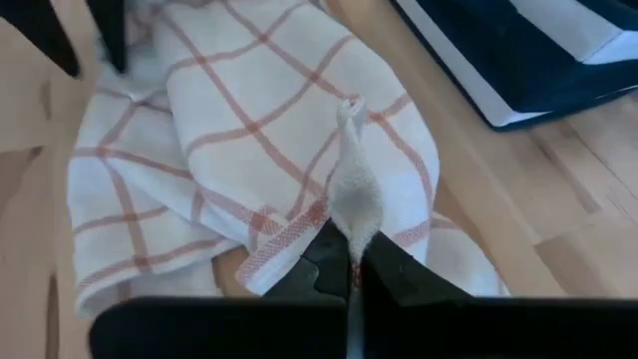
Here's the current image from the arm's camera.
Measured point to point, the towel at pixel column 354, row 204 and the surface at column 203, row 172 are 12.3 cm apart.
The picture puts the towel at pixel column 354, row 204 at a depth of 9.7 cm.
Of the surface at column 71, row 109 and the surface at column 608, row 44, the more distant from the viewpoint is the surface at column 71, row 109.
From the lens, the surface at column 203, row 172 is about 19.1 cm away.
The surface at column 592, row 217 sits 26.3 cm from the camera.
